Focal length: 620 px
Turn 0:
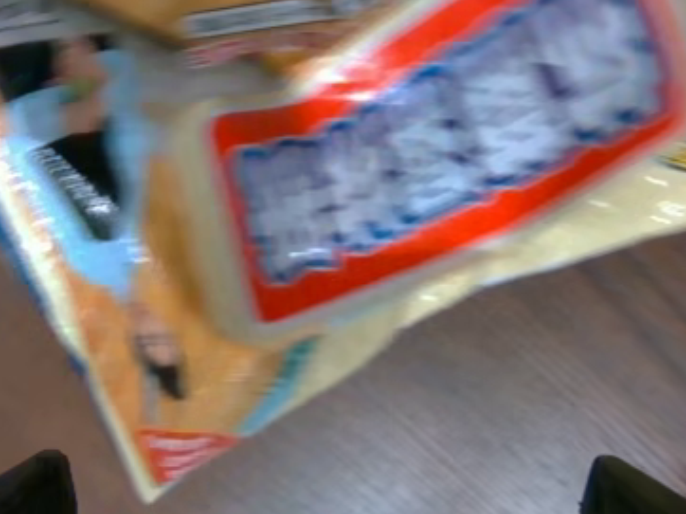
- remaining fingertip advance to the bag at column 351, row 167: 1.9 in.
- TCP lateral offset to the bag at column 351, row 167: Right: 0.2 in.
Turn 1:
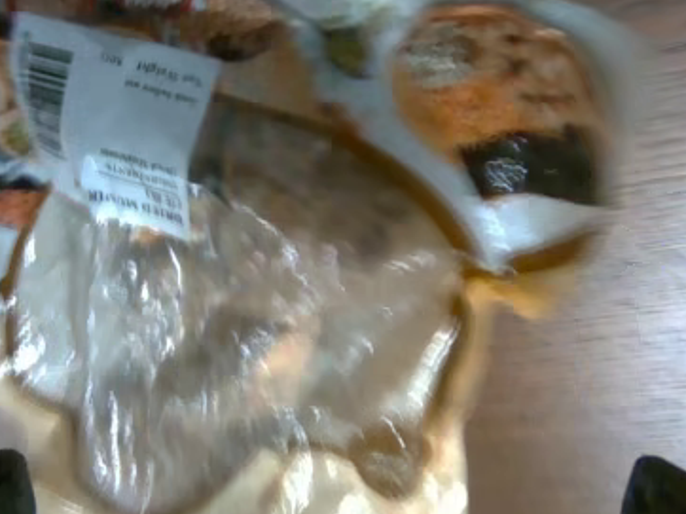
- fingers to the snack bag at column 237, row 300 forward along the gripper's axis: 1.9 in.
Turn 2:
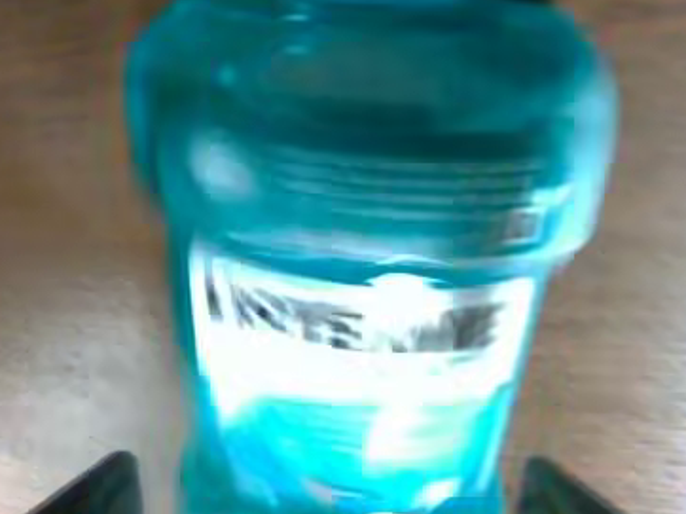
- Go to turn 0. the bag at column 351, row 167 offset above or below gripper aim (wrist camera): Up: 1.4 in.
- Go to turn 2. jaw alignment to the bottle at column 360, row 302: Right: 0.2 in / up: 1.0 in.
